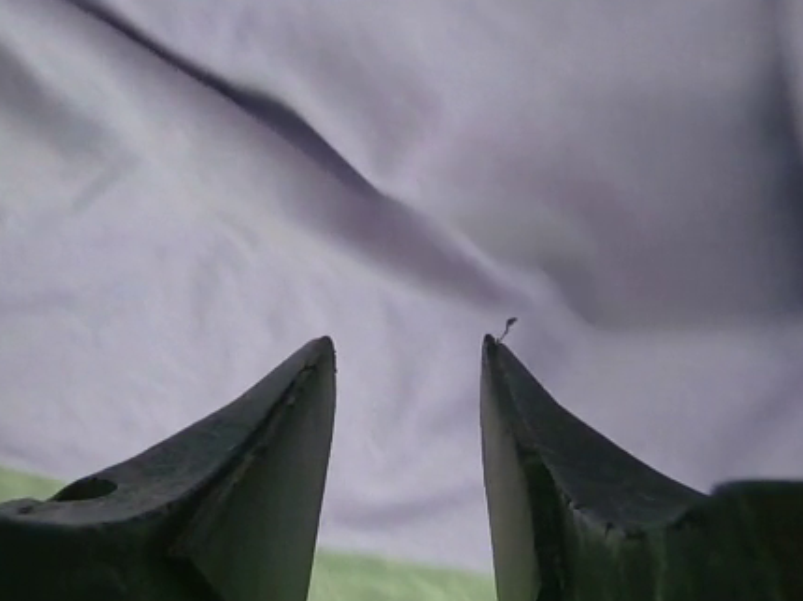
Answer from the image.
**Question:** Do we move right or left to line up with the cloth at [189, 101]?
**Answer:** left

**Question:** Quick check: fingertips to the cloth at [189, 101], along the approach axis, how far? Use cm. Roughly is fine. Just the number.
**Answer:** 5

